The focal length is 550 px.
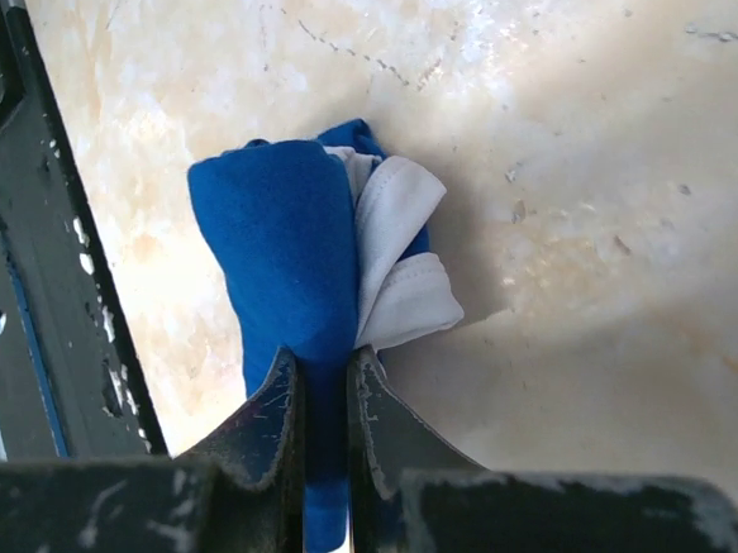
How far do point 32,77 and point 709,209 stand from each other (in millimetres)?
299

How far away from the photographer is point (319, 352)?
4.90 inches

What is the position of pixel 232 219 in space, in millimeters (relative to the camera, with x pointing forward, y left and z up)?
(127, 32, 13)

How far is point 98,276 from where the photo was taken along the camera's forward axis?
9.75 inches

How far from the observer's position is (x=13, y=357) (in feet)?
0.914

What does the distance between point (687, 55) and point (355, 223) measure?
0.085 meters

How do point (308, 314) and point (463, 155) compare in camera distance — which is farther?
point (463, 155)

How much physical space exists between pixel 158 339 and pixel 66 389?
0.244 ft

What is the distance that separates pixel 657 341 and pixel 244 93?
0.505 feet

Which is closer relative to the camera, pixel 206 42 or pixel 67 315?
pixel 206 42

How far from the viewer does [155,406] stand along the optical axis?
0.758ft

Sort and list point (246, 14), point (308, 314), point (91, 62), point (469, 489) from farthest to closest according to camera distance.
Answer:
point (91, 62), point (246, 14), point (308, 314), point (469, 489)

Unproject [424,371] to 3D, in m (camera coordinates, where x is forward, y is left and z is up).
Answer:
(0.164, -0.016, -0.028)

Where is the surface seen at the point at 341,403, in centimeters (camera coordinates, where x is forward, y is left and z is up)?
(11.7, 0.6, -2.7)

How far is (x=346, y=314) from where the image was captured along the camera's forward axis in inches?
4.98

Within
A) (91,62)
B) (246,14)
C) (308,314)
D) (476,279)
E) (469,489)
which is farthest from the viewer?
(91,62)

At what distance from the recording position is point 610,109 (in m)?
0.135

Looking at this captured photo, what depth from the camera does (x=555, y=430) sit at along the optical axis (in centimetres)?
14.5

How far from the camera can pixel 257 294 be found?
0.420ft

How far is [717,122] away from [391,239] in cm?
7.7

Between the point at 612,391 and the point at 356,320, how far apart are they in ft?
0.218

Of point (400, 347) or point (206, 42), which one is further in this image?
point (206, 42)

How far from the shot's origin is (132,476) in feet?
0.107
